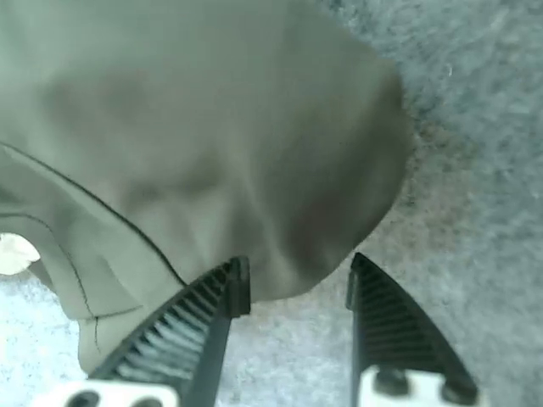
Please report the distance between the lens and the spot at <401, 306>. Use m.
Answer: approximately 0.102 metres
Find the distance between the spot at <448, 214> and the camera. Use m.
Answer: approximately 0.157 metres
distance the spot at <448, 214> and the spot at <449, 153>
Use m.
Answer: approximately 0.025 metres
